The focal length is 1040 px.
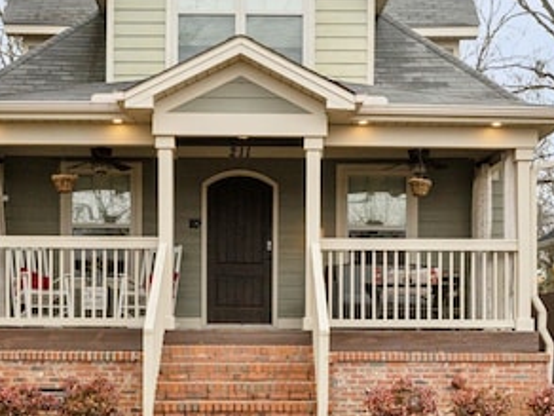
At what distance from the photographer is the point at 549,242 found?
23370mm

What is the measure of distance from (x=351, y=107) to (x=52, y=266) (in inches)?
151

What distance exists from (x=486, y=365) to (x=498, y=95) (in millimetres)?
3295

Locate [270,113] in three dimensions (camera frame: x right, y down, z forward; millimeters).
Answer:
(-74, -1042, 11326)

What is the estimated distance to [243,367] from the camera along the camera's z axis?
1092 cm

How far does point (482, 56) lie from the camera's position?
29122 mm

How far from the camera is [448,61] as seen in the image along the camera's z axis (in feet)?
44.1

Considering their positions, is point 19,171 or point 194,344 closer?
point 194,344

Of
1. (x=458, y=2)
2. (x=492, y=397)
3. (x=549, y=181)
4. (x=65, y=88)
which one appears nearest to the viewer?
(x=492, y=397)

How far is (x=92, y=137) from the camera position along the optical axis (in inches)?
464

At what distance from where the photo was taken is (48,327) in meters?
11.3

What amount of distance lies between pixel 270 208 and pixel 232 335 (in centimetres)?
251

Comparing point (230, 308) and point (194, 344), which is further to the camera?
point (230, 308)

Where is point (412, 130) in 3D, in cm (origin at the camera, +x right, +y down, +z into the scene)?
(156, -90, 1195)

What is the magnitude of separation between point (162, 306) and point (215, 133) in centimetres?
195

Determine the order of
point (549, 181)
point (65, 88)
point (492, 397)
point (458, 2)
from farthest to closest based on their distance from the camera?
1. point (549, 181)
2. point (458, 2)
3. point (65, 88)
4. point (492, 397)

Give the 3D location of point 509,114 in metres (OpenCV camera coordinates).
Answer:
(2.59, -1.04, 11.62)

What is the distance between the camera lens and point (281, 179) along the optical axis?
1349 centimetres

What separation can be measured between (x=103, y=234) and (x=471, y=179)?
4.87 meters

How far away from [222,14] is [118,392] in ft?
15.8

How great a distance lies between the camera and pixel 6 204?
527 inches

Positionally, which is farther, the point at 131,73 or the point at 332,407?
the point at 131,73

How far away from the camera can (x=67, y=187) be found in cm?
1288
